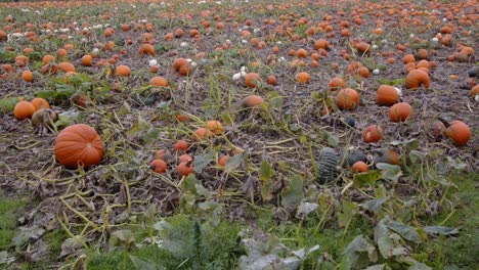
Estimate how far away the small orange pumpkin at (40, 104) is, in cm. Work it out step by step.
Edges: (31, 103), (48, 103)
Real span ~ 17.6 cm
Span in the image = 48 - 31 = 17 px
Focal length ~ 480 px
Depth = focal length * real span / span in the image = 480 * 17.6 / 17 = 496.9 cm
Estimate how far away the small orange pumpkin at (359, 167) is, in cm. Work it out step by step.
Edges: (351, 167), (368, 167)
Real span ~ 12.4 cm
Span in the image = 368 - 351 = 17 px
Depth = focal length * real span / span in the image = 480 * 12.4 / 17 = 350.1 cm
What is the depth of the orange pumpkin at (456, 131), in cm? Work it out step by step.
Edges: (449, 125), (469, 140)
Real span ~ 20.7 cm
Span in the image = sqrt((469 - 449)**2 + (140 - 125)**2) = 25 px
Depth = focal length * real span / span in the image = 480 * 20.7 / 25 = 397.4 cm
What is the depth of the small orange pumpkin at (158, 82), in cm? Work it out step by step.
Edges: (149, 81), (168, 82)
Real span ~ 20.2 cm
Span in the image = sqrt((168 - 149)**2 + (82 - 81)**2) = 19 px
Depth = focal length * real span / span in the image = 480 * 20.2 / 19 = 510.3 cm
